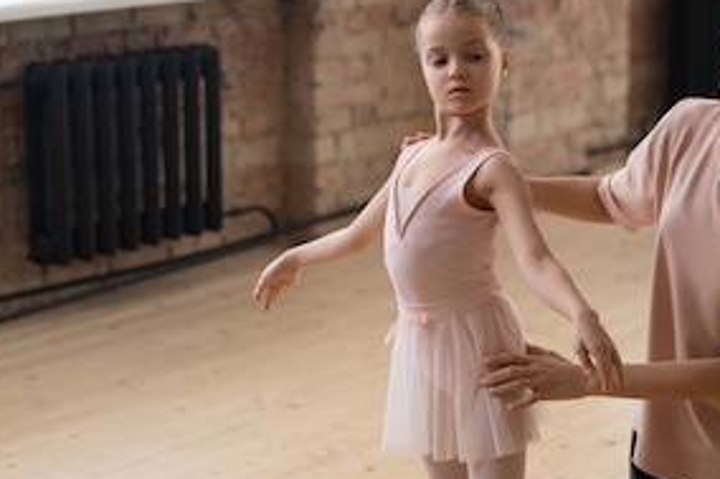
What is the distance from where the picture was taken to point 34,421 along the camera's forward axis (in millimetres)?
5083

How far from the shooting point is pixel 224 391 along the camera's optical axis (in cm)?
534

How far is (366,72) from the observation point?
727cm

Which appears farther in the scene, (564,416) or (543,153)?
(543,153)

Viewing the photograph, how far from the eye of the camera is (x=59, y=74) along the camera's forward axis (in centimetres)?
605

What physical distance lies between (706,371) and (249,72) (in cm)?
414

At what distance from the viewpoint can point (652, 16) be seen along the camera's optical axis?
29.1ft

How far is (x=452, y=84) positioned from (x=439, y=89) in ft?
0.10

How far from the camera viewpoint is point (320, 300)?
6.35 meters

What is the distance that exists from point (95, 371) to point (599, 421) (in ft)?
4.64

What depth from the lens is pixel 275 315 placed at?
616cm

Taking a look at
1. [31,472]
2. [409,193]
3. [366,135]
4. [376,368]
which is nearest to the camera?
[409,193]

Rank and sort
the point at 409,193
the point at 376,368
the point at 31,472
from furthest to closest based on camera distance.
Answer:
the point at 376,368
the point at 31,472
the point at 409,193

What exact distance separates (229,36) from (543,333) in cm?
166

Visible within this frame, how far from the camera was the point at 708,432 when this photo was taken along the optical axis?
10.5 feet

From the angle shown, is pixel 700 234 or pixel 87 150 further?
pixel 87 150

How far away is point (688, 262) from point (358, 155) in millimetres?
4166

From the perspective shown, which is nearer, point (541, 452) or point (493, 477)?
point (493, 477)

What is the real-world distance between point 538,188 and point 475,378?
0.38 m

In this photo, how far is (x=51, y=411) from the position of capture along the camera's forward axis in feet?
17.0

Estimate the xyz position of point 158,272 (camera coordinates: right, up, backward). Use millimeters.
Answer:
(-650, -107, -6581)

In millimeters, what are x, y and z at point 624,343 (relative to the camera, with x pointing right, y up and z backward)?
(764, -299, -5838)

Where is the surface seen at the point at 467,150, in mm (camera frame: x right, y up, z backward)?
(161, 132, -3036)
